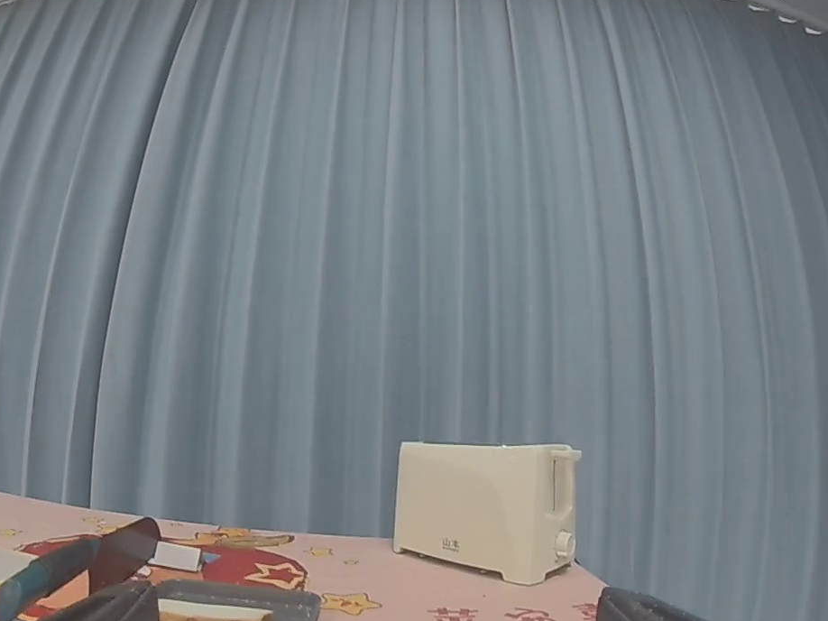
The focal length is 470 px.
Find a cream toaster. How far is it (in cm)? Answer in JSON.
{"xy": [468, 505], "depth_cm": 55.5}
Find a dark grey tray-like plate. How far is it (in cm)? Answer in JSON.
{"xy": [294, 610], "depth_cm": 37.5}
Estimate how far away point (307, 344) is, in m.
1.255
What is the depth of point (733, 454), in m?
1.203
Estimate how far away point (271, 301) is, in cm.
128.0
